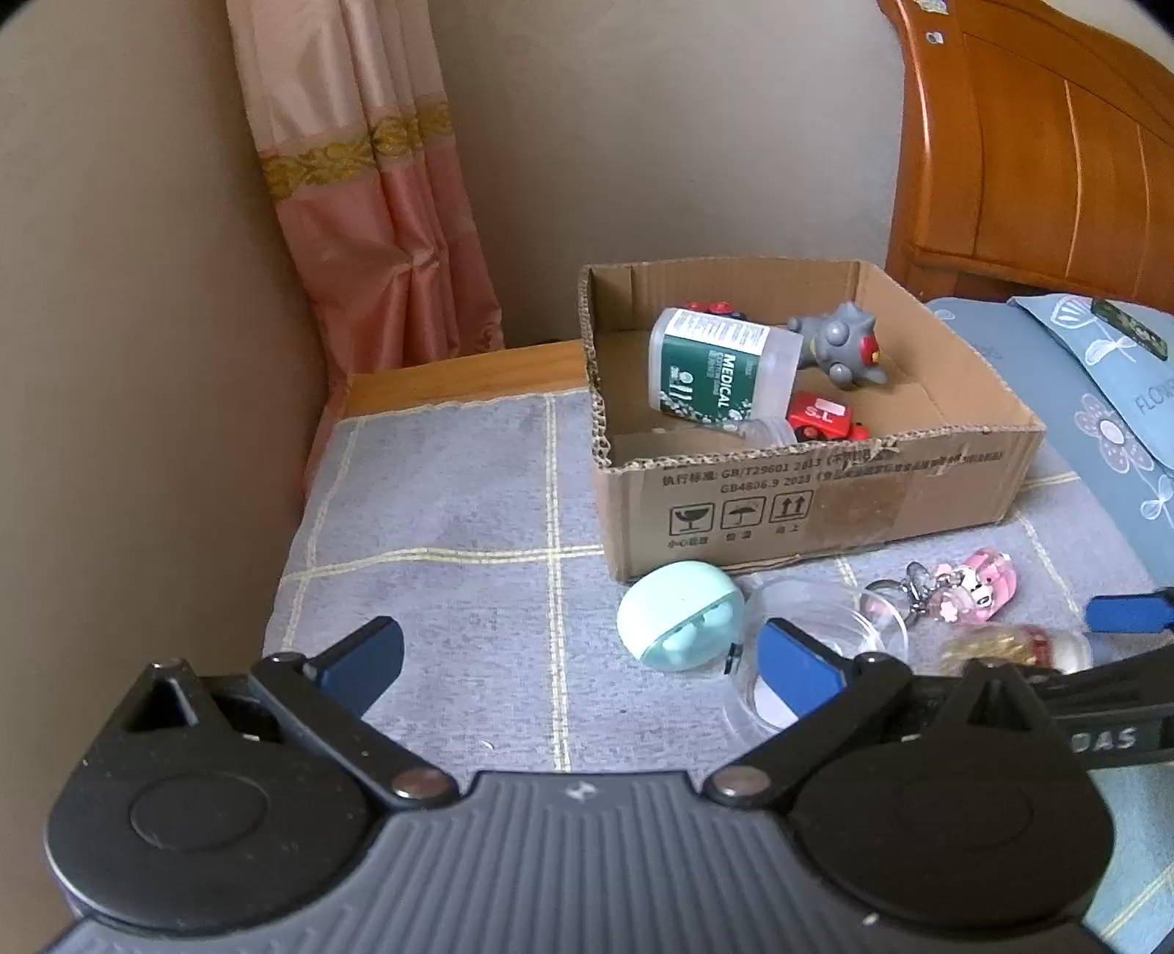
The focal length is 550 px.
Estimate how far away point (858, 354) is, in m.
0.32
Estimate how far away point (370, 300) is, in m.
0.62
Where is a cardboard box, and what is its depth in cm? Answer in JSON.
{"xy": [808, 500], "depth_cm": 23.9}
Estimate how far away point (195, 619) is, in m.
0.42
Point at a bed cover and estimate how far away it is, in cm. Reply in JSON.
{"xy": [456, 514], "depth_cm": 31.2}
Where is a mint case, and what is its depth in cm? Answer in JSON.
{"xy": [679, 615], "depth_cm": 23.3}
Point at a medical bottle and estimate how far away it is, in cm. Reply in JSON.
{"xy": [716, 364], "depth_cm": 28.6}
